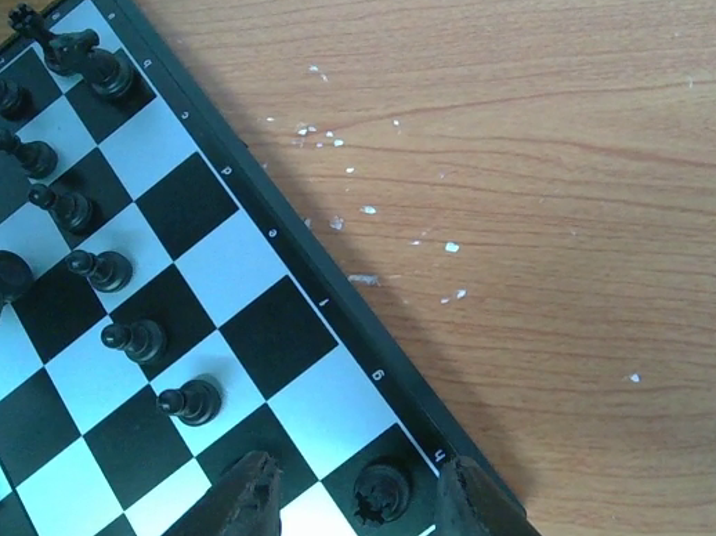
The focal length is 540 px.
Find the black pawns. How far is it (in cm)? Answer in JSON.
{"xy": [101, 268], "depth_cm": 19.1}
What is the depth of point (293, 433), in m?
0.180
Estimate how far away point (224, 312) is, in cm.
19.2
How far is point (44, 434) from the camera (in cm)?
19.6
